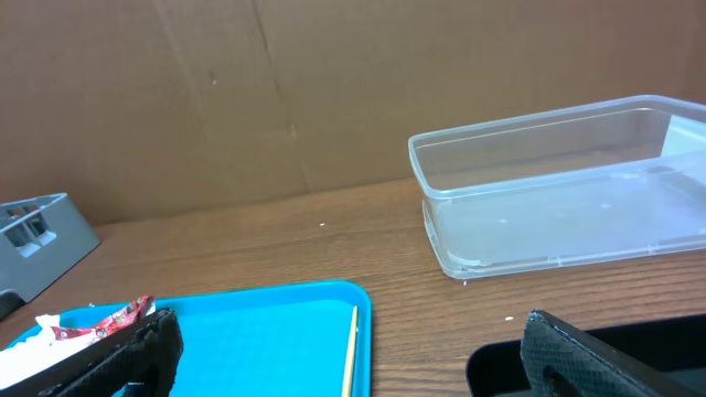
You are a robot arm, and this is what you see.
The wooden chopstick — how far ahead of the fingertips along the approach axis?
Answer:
Around 192 millimeters.
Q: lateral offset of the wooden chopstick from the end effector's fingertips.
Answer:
3 millimeters right.
